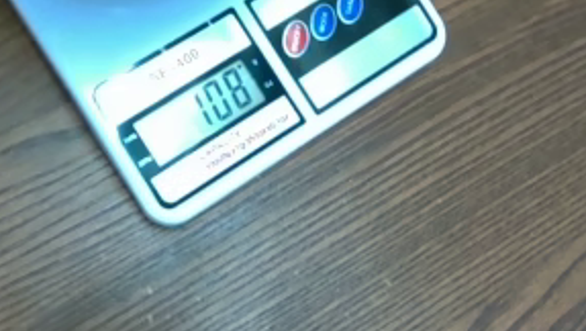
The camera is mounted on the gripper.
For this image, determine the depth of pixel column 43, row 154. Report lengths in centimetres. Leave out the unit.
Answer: 26.0
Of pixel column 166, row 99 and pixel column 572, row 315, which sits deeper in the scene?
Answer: pixel column 572, row 315
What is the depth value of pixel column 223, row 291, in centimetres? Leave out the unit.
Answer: 26.6
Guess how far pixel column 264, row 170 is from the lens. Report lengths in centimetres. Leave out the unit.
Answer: 28.0
